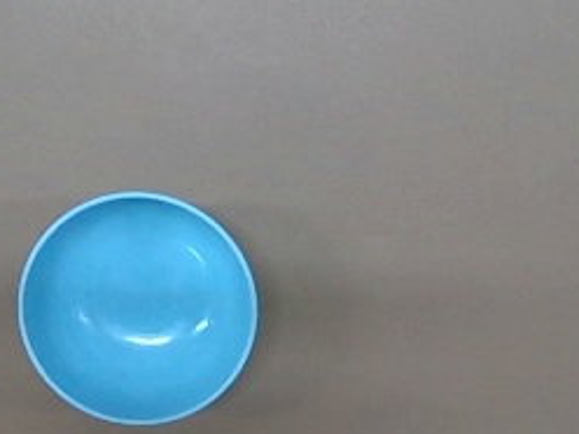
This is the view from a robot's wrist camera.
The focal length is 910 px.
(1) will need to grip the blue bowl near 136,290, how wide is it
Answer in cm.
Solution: Approx. 13.6cm
